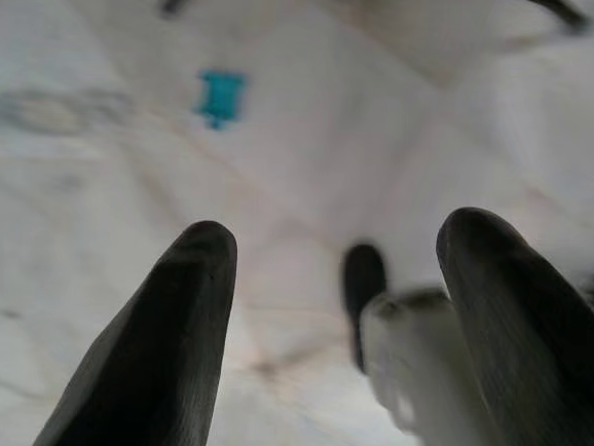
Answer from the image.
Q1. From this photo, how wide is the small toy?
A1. About 6.5 centimetres

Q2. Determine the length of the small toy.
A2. About 9.2 centimetres

